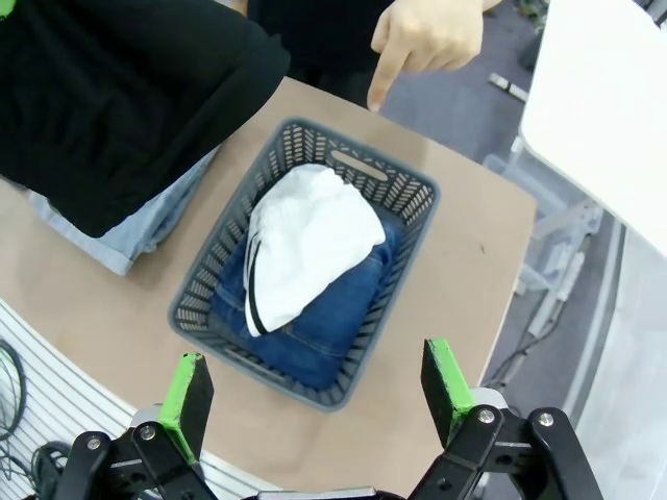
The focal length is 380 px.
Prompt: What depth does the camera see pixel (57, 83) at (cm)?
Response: Estimated at 12.4 cm.

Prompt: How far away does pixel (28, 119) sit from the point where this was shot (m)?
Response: It's 0.125 m away.

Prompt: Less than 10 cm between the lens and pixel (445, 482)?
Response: yep

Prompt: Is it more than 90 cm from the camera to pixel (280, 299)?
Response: nope

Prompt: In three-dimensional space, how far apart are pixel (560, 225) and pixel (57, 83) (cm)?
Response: 114.6 cm or so.

